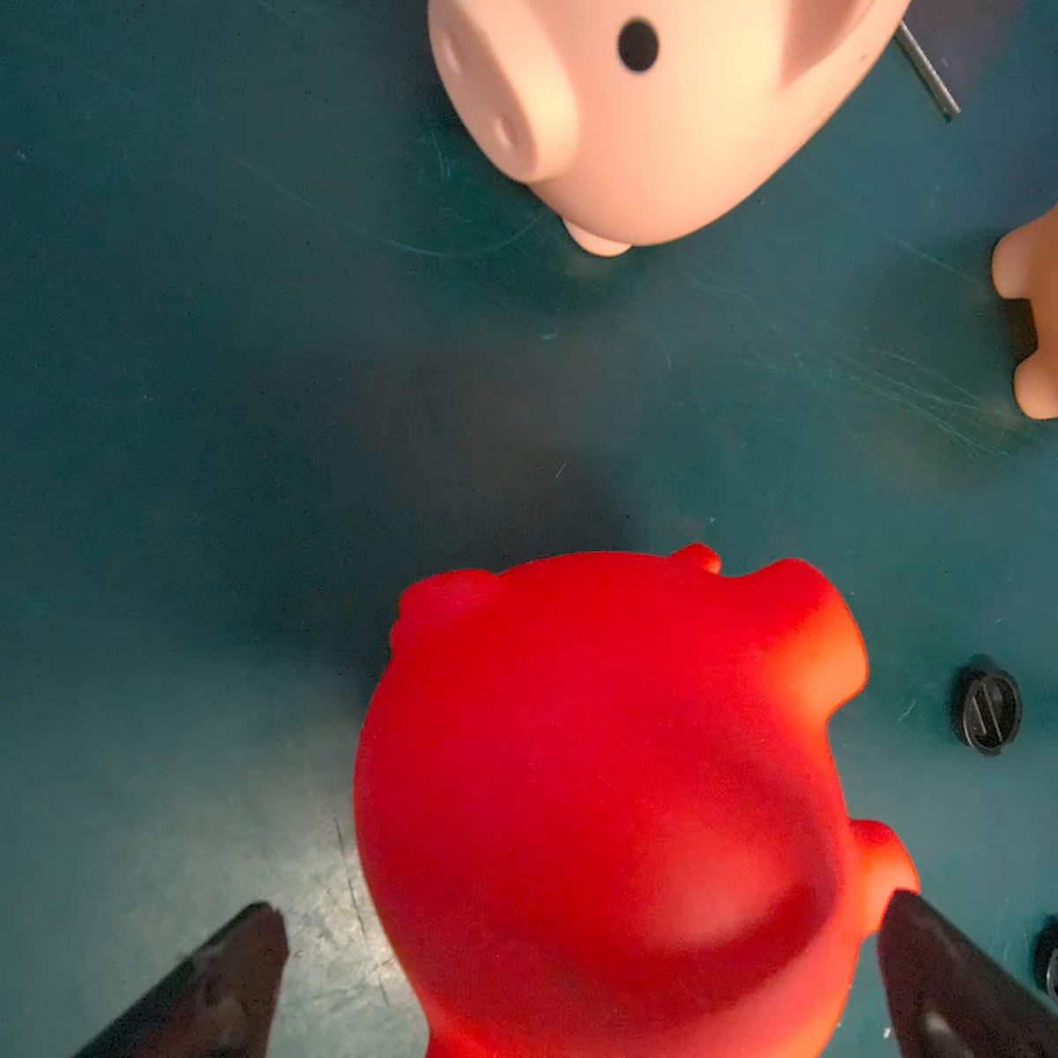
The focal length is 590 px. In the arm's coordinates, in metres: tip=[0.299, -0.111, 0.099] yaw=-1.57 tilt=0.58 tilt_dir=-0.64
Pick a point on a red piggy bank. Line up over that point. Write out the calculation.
Red piggy bank: at (609, 778)
Where the gripper would land: (578, 881)
Gap right in the picture ~ 0.003 m
Gap up in the picture ~ 0.017 m
Picture right, in the arm's axes = (cos(yaw), sin(yaw)) = (cos(-1.57), sin(-1.57)) = (0.001, -1.000)
Picture up, in the arm's axes = (-sin(yaw), cos(yaw)) = (1.000, 0.001)
Move = gap right * picture right + gap up * picture up = 0.003 * (0.001, -1.000) + 0.017 * (1.000, 0.001) = (0.017, -0.003) m
Target = tip + move = (0.299, -0.111) + (0.017, -0.003) = (0.316, -0.114) m
Length of the move = sqrt(0.017**2 + (-0.003)**2) = 0.017 m
Lined up before moving (within 0.02 m)? 0.017 < 0.02, so yes
